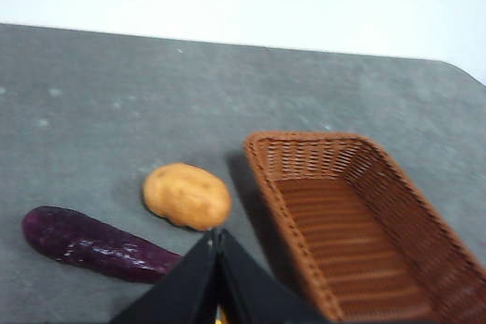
To centre the eggplant in view, should the wrist camera pan left or right? left
Which direction, left or right, would the eggplant need to go to end up on the other side of the potato as seen by the camera? right
Zoomed in at the bottom of this image and scrolling up, which of the potato or the eggplant comes into view first? the eggplant
